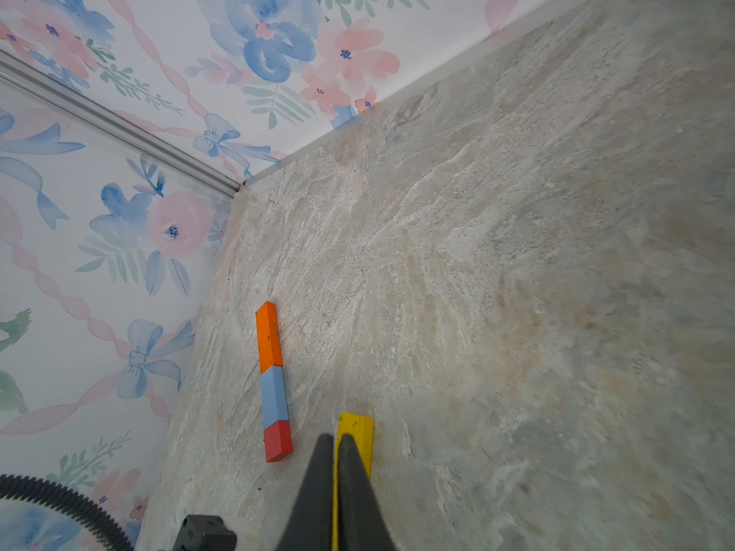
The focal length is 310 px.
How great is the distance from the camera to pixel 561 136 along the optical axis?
23.3cm

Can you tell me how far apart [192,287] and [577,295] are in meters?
0.685

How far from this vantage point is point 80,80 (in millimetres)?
468

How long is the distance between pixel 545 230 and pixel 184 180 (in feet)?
2.276

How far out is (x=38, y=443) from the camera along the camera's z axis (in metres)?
0.456

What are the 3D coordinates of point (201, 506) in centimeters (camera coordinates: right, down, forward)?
(-22.5, 29.2, 39.7)

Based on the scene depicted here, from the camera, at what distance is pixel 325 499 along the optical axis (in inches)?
2.65

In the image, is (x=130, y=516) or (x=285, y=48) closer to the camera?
(x=285, y=48)

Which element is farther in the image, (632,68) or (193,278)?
(193,278)

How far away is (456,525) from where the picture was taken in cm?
20.2

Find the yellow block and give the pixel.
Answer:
(358,435)

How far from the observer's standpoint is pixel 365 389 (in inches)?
10.97

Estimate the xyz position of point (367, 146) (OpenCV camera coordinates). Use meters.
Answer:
(-0.002, -0.149, 0.384)

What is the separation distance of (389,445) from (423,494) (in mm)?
39

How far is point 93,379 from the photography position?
516mm

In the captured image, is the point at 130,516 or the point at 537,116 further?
the point at 130,516

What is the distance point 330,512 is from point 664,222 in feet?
0.714

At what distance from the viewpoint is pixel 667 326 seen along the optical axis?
0.170 meters
